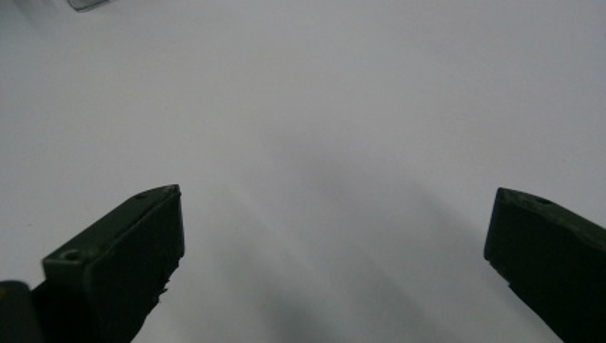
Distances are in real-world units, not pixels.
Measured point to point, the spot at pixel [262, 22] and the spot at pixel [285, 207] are 17.0 cm apart.
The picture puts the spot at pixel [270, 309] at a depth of 12.2 cm.
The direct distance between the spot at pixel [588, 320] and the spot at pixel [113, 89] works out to 24.9 cm.
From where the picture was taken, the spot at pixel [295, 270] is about 13.0 cm away.
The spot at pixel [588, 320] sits 6.3 cm from the camera.
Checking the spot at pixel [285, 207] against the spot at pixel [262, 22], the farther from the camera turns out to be the spot at pixel [262, 22].
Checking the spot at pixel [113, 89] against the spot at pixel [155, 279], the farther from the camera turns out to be the spot at pixel [113, 89].
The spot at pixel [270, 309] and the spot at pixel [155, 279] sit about 6.0 cm from each other.
